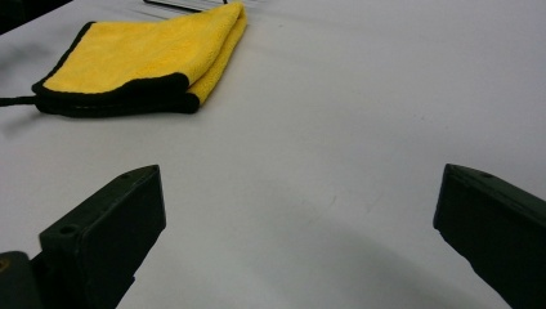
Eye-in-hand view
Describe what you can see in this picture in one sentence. A folded yellow cloth with black edging lies on a pale, mostly bare surface, with my two dark gripper fingers open at the left and right.
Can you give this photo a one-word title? Cloth
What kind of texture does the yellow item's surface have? It looks soft and fuzzy, like terry or microfibre.
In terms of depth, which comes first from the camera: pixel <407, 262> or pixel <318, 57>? The nearer one is pixel <407, 262>.
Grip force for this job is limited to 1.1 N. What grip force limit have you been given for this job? 1.1 N
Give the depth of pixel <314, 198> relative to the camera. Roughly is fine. 158 mm.
